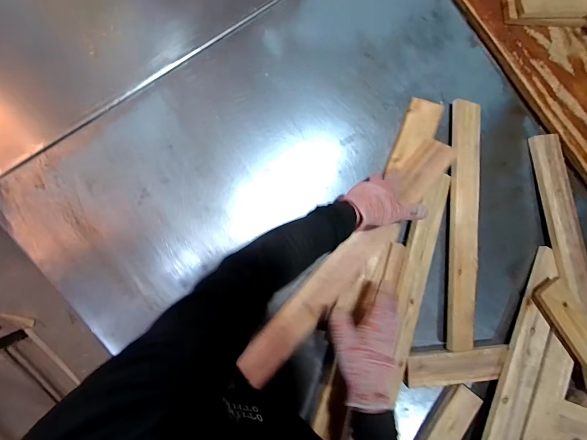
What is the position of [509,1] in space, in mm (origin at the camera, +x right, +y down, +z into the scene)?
(446, -451, 603)

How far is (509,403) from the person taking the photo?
1.742 feet

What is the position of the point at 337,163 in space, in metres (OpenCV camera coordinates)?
(0.083, -0.108, 0.558)

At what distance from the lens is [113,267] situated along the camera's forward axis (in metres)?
0.500

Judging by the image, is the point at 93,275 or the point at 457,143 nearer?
the point at 93,275

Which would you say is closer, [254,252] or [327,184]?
[254,252]

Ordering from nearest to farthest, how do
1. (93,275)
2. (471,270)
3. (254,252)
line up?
(254,252), (93,275), (471,270)

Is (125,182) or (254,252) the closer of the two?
(254,252)

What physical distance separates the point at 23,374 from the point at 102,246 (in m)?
1.097

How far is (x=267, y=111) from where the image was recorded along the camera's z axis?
0.547 m

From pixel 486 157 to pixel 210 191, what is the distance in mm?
555

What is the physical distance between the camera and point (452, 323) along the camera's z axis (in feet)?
1.832

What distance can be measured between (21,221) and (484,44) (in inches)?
36.69

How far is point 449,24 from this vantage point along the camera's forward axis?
1.945 ft

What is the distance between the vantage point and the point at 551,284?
550mm

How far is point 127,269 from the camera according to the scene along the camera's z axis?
504 millimetres

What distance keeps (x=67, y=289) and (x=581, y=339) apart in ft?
2.998

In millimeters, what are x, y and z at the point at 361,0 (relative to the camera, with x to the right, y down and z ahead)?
(132, -427, 569)

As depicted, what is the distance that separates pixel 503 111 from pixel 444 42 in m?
0.187

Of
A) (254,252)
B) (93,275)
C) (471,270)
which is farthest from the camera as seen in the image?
(471,270)

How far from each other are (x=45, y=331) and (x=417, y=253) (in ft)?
4.581

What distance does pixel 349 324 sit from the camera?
0.423 m

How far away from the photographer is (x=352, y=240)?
1.693 ft
